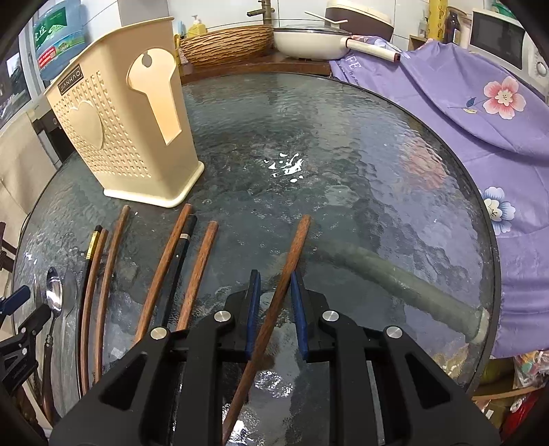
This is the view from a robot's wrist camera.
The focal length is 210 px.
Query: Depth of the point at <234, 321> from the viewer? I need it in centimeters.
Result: Estimated at 7.3 centimeters.
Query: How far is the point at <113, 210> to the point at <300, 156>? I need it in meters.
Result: About 0.211 meters, straight-line.
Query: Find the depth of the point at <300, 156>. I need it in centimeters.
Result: Somewhere near 21.0 centimeters.
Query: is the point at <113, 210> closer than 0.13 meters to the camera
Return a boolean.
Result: false
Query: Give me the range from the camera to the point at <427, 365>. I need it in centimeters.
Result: Close to 4.2 centimeters.
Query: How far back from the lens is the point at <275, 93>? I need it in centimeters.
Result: It's roughly 33.9 centimeters from the lens.
